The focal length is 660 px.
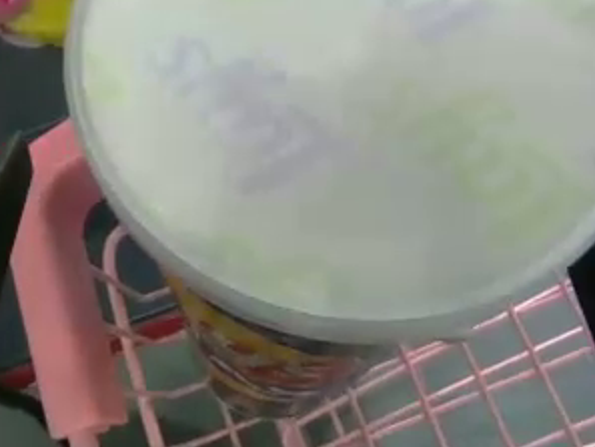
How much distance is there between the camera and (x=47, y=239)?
0.562ft

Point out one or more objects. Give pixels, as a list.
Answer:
- white-lidded can [351,99]

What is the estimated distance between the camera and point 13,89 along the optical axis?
421 mm

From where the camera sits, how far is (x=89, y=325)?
0.173 meters

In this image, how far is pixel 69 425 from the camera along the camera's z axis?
0.157m

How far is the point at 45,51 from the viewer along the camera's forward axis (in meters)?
0.427

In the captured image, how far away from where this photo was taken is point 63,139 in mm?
170
